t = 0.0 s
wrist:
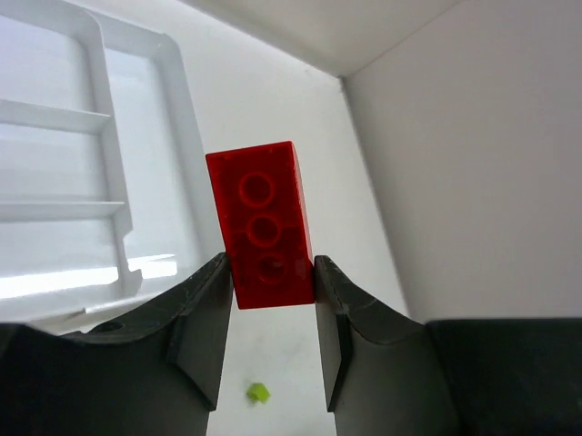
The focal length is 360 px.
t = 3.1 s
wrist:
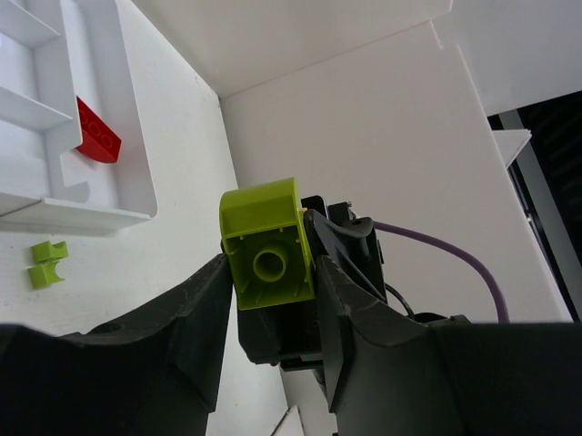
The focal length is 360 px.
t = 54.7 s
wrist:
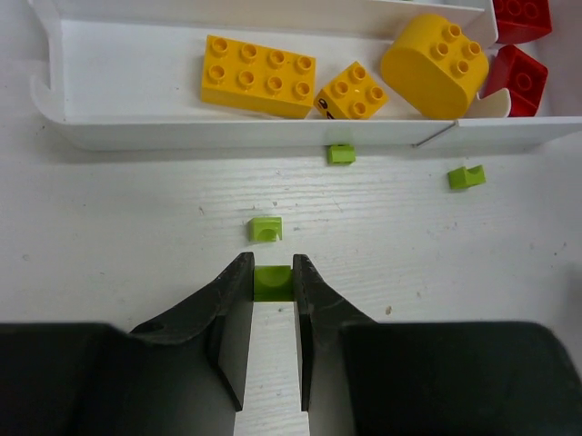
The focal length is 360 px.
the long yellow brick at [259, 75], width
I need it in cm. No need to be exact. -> 4 cm
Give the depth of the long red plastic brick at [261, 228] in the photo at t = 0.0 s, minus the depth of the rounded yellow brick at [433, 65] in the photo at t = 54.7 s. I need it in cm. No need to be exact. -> -8 cm
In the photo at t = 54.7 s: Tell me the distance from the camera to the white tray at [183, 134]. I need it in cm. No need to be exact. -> 18 cm
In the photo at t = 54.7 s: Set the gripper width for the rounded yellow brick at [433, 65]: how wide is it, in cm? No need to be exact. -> 6 cm
